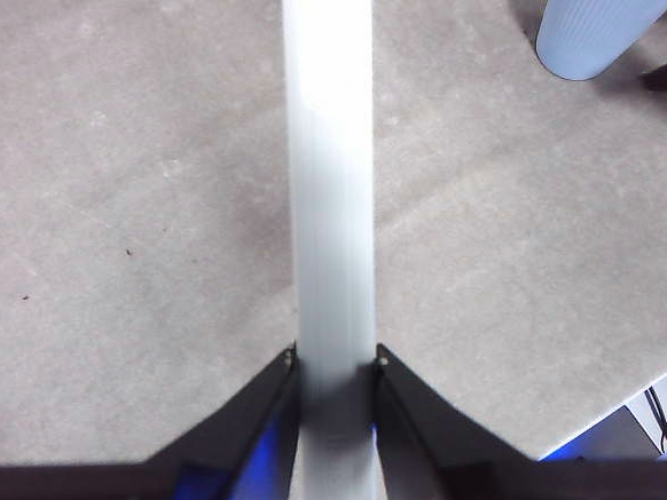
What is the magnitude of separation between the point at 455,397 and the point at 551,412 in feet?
0.193

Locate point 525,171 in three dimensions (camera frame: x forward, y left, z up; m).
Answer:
(0.372, -0.137, 0.056)

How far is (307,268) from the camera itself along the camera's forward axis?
0.113 m

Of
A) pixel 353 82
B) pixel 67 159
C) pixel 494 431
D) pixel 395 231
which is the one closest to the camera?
pixel 353 82

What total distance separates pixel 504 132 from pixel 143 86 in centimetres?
27.3

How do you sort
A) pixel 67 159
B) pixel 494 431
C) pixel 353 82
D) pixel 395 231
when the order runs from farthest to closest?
pixel 67 159
pixel 395 231
pixel 494 431
pixel 353 82

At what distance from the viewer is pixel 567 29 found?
34.3 cm

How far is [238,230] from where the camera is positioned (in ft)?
1.191

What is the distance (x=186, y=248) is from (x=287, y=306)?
82 mm

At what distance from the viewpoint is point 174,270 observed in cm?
35.5

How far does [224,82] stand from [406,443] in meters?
0.361

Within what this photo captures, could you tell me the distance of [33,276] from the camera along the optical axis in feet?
1.169

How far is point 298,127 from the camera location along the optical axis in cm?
11.0

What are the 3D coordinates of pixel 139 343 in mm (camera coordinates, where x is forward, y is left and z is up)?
(340, 127, -61)

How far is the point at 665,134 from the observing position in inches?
14.89

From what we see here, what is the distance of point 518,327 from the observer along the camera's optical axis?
13.30 inches

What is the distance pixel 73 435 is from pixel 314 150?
0.298 metres

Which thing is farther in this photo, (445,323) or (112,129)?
(112,129)

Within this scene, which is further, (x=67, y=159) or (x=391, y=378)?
(x=67, y=159)

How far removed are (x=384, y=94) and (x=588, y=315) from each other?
0.698ft

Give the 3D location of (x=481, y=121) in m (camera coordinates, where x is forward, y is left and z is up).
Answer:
(0.386, -0.109, 0.095)

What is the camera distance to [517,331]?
1.105 ft

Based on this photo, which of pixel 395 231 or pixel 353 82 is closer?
pixel 353 82
